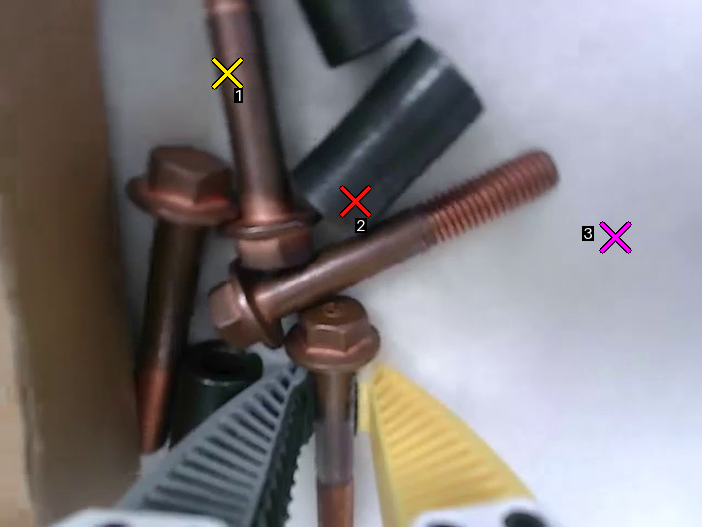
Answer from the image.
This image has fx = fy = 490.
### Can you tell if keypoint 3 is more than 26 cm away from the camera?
no

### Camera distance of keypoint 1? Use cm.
10.1 cm

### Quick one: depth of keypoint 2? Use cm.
10.2 cm

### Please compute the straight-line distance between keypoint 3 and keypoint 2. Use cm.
6.4 cm

